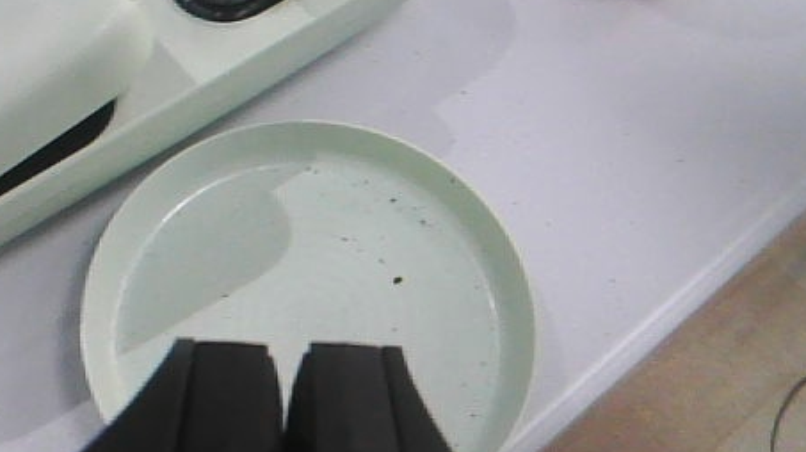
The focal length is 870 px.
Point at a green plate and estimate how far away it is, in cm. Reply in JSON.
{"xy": [306, 267], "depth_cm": 38.4}
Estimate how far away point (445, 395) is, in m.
0.356
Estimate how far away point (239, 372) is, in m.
0.106
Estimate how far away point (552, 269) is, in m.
0.391
